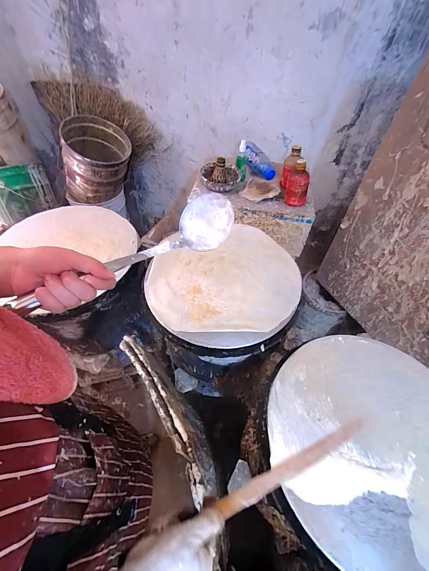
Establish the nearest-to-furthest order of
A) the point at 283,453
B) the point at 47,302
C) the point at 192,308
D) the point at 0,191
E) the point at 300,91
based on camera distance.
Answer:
1. the point at 47,302
2. the point at 283,453
3. the point at 192,308
4. the point at 300,91
5. the point at 0,191

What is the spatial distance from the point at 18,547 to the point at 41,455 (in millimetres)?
64

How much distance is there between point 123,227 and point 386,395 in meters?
0.775

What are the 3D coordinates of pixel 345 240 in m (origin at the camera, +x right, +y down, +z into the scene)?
(0.545, -0.189, 1.079)

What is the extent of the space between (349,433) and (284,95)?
128.8 centimetres

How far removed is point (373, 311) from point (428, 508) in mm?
781

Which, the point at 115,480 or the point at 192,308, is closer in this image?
the point at 115,480

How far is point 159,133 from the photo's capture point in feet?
4.639

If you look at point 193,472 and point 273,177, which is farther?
point 273,177

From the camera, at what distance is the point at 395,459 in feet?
1.376

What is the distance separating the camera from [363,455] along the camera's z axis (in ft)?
1.374

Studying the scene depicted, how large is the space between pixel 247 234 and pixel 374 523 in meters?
0.631

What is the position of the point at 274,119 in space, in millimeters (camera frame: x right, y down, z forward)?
(286, -787, 1227)

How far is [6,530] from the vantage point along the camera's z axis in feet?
0.624

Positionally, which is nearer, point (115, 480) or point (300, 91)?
point (115, 480)

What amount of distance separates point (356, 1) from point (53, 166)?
165.7 centimetres

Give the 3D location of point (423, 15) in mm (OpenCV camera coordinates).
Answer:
(701, -907, 871)

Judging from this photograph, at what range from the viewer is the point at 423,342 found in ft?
2.906

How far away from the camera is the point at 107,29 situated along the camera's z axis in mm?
1150

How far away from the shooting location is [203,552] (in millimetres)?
326

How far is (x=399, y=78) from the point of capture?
39.23 inches

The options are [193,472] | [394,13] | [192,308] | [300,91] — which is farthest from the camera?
[300,91]

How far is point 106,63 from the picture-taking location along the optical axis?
4.092 ft
